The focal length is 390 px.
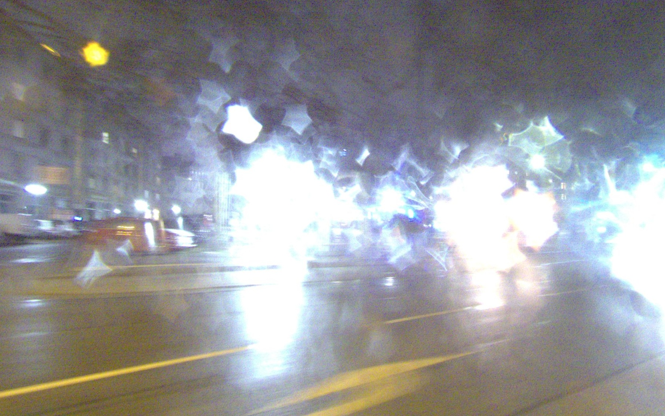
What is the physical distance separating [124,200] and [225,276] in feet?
181

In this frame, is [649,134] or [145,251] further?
[649,134]

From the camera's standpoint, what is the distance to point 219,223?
56.3 ft

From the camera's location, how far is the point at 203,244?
18278mm

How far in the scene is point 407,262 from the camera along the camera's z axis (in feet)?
48.4

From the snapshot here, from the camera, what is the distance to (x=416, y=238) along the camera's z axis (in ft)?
76.9

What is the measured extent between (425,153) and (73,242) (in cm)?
2356

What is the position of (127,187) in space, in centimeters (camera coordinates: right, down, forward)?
(-3092, -297, 5854)

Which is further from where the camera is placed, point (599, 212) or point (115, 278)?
point (599, 212)

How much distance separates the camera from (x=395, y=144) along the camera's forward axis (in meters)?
19.6

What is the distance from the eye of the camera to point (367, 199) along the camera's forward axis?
57.8 ft

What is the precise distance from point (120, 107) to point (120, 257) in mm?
19036

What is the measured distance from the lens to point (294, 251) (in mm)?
15446

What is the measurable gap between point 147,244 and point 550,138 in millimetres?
26134

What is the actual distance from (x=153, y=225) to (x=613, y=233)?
34344mm

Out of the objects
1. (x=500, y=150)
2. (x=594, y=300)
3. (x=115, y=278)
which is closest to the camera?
(x=594, y=300)

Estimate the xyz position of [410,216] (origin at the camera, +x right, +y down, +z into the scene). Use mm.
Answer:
(7389, 791, 37426)

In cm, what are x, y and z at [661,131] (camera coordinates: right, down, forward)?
(2794, -622, 3411)

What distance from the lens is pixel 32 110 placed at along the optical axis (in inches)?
1353

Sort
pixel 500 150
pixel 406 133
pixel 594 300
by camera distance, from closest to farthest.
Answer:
pixel 594 300
pixel 406 133
pixel 500 150

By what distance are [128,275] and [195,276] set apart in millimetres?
1523

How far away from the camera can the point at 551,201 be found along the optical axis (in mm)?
28706
